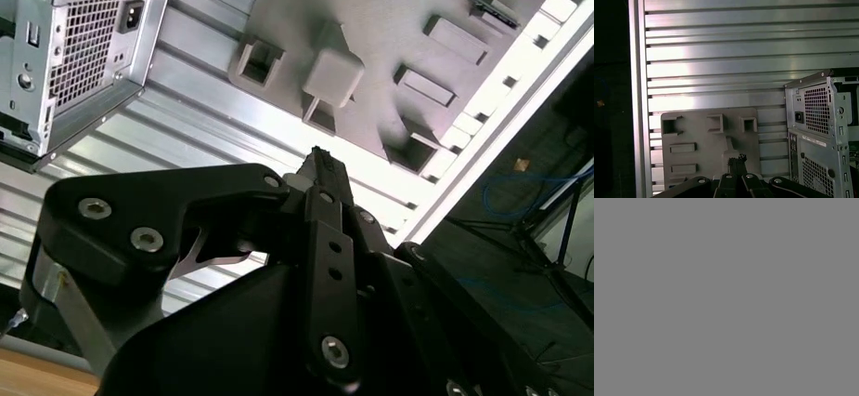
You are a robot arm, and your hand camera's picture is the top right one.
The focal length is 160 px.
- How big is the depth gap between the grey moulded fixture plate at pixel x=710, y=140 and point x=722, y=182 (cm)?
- Approx. 27.2 centimetres
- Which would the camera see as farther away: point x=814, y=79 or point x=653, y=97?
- Point x=653, y=97
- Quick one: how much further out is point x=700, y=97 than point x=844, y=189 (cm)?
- Approx. 17.1 centimetres
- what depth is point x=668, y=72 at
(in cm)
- Approx. 38.0 centimetres
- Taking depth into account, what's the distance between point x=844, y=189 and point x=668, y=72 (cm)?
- Approx. 37.8 centimetres
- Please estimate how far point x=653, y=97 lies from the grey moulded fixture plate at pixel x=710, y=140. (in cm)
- Approx. 16.7 centimetres
